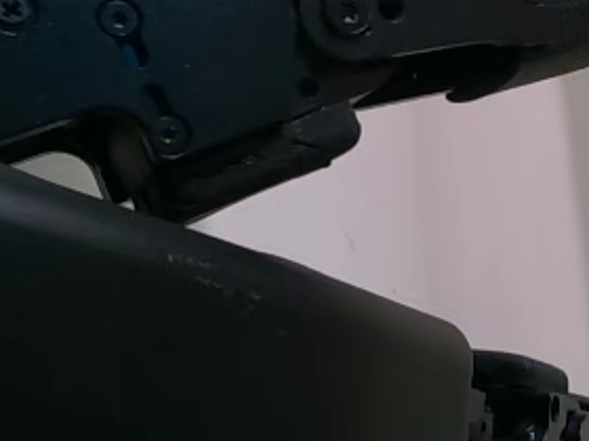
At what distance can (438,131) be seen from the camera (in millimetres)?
1001

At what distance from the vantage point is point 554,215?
916mm

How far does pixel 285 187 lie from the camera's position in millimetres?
449

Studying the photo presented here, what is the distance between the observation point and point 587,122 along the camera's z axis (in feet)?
3.013

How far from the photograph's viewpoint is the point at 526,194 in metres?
0.935

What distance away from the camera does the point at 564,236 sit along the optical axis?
2.969ft

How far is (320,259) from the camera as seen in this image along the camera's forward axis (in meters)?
0.487

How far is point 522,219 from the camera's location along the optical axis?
0.932m

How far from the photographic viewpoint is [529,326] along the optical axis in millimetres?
901
